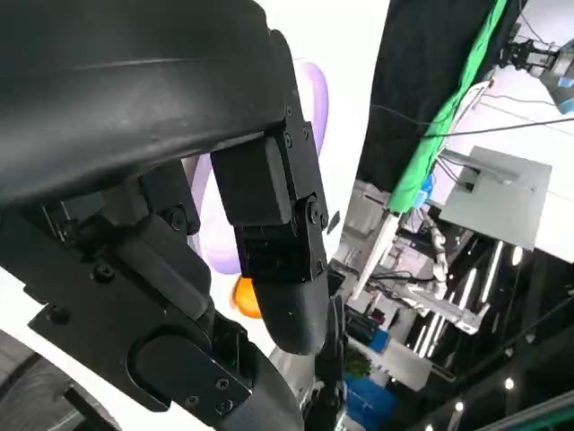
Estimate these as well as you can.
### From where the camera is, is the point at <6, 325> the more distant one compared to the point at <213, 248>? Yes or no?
no

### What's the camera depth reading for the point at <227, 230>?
about 33.2 cm

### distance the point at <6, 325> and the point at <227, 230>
about 17.4 cm

